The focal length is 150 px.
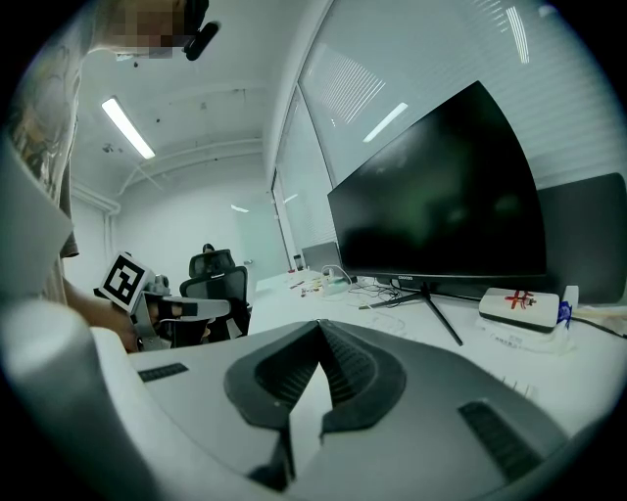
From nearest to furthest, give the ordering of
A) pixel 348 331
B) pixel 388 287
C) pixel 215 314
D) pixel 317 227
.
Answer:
pixel 348 331, pixel 215 314, pixel 388 287, pixel 317 227

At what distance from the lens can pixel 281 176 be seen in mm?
1985

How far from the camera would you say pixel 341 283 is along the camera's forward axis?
2.465 feet

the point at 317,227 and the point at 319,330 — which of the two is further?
the point at 317,227

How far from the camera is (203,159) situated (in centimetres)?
257.7

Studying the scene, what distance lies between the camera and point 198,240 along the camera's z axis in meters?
2.66

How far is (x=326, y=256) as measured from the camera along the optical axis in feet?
3.60

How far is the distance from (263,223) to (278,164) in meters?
1.34

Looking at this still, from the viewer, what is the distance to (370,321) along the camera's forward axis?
39.5 cm

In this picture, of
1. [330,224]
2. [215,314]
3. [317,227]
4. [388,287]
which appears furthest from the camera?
[317,227]

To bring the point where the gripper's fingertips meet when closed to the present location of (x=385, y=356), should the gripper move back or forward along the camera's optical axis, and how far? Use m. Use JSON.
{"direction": "back", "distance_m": 0.050}

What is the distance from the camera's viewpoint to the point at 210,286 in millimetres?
895

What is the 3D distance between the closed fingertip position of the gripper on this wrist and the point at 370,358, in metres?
0.06

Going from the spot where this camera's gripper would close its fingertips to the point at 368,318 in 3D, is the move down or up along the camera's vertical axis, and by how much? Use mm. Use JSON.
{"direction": "down", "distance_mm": 159}

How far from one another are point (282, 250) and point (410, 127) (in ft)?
9.78

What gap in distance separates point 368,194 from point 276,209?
2.88 meters

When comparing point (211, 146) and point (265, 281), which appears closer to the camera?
point (265, 281)

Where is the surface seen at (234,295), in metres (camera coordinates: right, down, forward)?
(-0.660, 0.375, 1.087)

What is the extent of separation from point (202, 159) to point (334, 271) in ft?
12.40

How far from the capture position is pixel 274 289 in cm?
114.6

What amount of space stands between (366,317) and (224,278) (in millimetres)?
1008

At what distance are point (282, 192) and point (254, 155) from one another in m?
1.88

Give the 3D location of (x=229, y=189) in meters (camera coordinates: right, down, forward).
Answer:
(-1.882, -1.302, 2.845)

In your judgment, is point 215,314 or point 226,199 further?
point 226,199

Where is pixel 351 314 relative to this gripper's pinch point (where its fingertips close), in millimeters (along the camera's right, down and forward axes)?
(125, 169, 362)

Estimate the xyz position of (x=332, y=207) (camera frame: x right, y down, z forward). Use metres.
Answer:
(0.072, -0.179, 0.630)

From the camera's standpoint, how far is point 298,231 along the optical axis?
1781 mm
